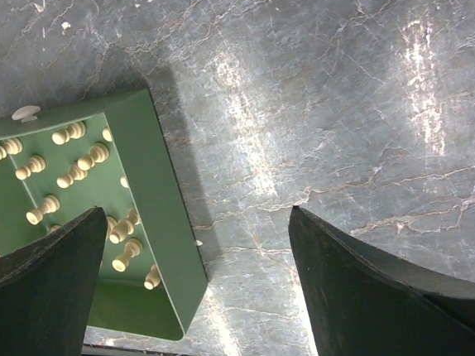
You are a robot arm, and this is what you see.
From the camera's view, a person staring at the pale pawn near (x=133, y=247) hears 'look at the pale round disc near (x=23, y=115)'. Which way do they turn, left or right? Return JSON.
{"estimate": "left"}

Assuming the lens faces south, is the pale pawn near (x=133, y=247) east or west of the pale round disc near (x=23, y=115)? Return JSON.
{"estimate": "west"}

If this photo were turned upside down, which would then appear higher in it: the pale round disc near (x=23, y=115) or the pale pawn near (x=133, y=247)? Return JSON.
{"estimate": "the pale pawn"}

